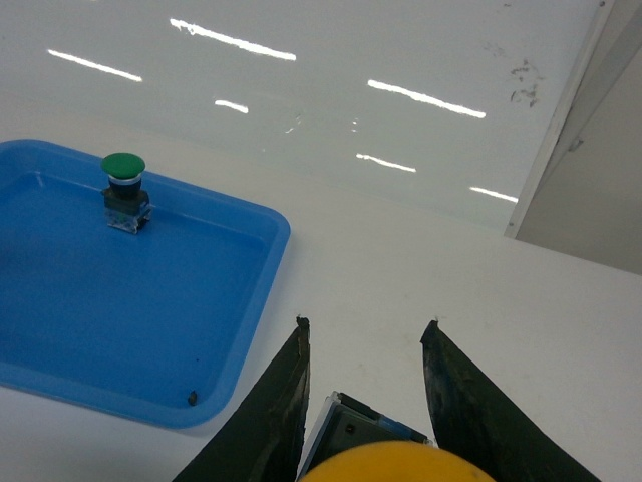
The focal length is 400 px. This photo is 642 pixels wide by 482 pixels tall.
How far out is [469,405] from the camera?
0.07 metres

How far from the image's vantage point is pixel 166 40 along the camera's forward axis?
21.68 inches

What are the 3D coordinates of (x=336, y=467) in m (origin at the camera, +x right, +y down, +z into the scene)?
(0.001, 0.033, 0.061)

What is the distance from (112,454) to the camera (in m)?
0.27

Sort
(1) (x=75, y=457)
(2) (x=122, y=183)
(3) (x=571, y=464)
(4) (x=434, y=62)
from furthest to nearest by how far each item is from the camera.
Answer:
1. (4) (x=434, y=62)
2. (2) (x=122, y=183)
3. (1) (x=75, y=457)
4. (3) (x=571, y=464)

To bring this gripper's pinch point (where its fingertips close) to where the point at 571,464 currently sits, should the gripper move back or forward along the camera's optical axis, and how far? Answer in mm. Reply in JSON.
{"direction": "back", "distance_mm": 39}

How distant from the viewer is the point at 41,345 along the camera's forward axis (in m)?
0.31

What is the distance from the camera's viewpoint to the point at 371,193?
2.026ft

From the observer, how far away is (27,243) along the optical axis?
14.79 inches

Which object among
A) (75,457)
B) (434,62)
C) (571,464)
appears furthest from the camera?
(434,62)

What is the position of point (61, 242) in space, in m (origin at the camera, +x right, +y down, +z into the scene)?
(-0.256, -0.007, 0.386)

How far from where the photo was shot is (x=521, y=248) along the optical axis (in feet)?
1.98

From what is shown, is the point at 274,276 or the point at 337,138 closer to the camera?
the point at 274,276

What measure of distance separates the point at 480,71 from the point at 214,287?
46.8 centimetres

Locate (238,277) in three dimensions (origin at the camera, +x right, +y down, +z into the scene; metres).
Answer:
(-0.090, 0.028, 0.410)

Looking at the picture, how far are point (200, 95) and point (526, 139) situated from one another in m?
0.48

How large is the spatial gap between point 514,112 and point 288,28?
1.124ft

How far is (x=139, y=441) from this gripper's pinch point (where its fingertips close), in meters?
0.25

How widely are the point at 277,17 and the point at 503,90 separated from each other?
0.33 m

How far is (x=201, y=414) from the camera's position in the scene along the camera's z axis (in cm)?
27.2

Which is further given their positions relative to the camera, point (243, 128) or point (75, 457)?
point (243, 128)

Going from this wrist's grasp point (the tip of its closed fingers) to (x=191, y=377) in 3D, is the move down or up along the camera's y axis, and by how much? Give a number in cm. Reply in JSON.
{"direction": "down", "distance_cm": 7.8}

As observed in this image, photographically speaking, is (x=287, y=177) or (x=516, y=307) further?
(x=287, y=177)

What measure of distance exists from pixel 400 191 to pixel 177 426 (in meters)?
0.46

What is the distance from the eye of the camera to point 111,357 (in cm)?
31.4

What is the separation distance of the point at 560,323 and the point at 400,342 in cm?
23.1

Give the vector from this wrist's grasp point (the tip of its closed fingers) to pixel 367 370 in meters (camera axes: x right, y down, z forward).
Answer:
(0.029, 0.089, 0.272)
